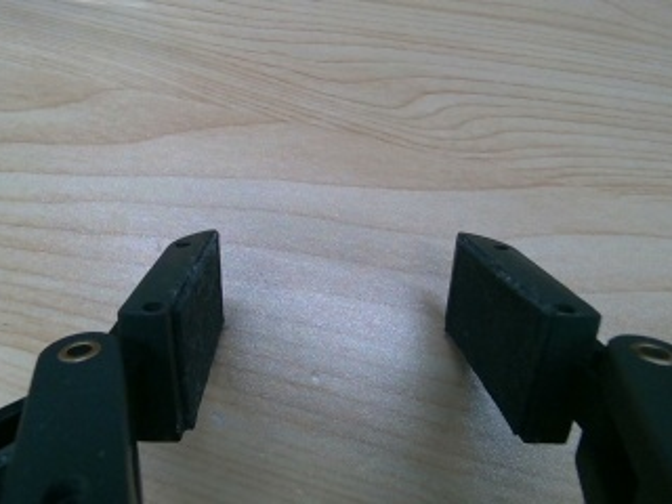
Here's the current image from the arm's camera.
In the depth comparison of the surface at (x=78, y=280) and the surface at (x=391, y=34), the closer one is the surface at (x=78, y=280).
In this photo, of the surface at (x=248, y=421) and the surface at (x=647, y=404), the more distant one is the surface at (x=248, y=421).
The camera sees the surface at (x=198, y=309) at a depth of 76 millimeters.
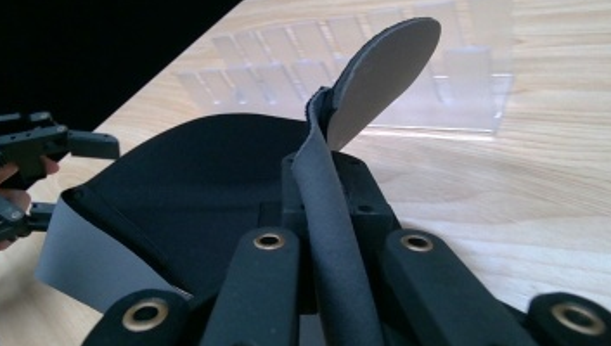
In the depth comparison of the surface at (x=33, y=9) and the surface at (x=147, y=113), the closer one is the surface at (x=147, y=113).
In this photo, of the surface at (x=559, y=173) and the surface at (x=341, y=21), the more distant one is the surface at (x=341, y=21).
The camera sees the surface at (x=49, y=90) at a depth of 839 millimeters.
